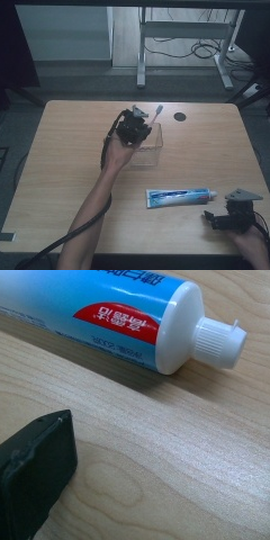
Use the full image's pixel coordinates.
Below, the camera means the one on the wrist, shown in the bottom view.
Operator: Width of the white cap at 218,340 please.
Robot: 0.7 inches
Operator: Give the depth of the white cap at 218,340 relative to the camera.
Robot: 3.6 inches
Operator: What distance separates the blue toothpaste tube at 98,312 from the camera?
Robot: 3.7 inches
